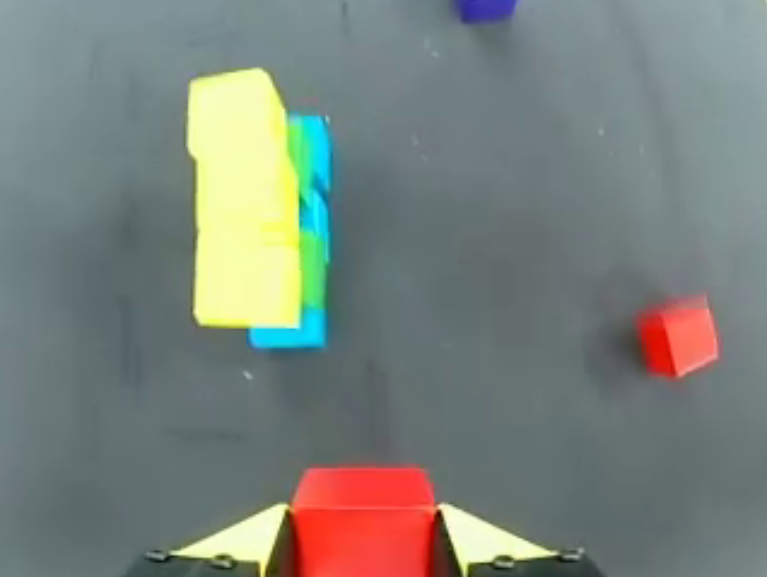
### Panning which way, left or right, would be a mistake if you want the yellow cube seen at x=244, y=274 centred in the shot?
right

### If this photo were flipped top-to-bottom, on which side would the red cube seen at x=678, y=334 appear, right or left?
right

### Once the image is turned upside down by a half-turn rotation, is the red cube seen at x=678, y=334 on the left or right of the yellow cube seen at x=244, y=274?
left

